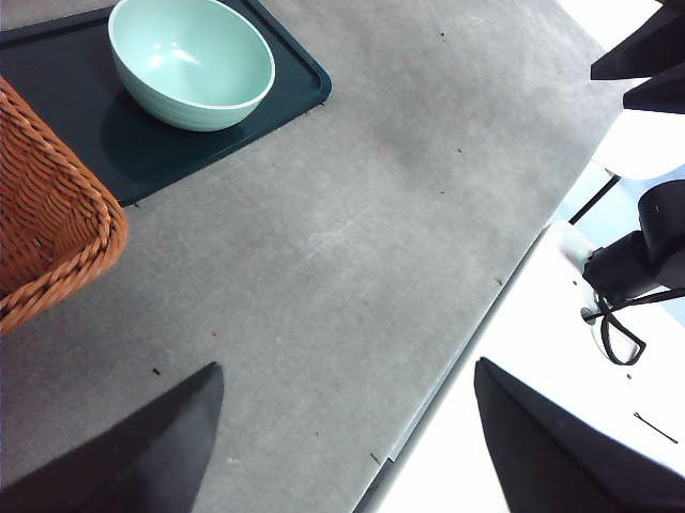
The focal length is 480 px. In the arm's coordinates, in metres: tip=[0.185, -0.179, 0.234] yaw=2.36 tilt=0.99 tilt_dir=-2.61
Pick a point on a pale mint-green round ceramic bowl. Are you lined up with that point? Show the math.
Pale mint-green round ceramic bowl: pixel (196, 64)
Spot straight below the gripper: (222, 493)
Gap right in the image ~ -0.072 m
Gap up in the image ~ 0.328 m
Image right, in the arm's axes = (cos(yaw), sin(yaw)) = (cos(2.36), sin(2.36)) = (-0.710, 0.704)
Image up, in the arm's axes = (-sin(yaw), cos(yaw)) = (-0.704, -0.710)
Move = gap right * image right + gap up * image up = -0.072 * (-0.710, 0.704) + 0.328 * (-0.704, -0.710) = (-0.180, -0.284) m
Goal = tip + move = (0.185, -0.179) + (-0.180, -0.284) = (0.005, -0.463) m
Length of the move = sqrt((-0.180)**2 + (-0.284)**2) = 0.336 m
Lined up (within 0.02 m)? 0.336 >= 0.02, so no
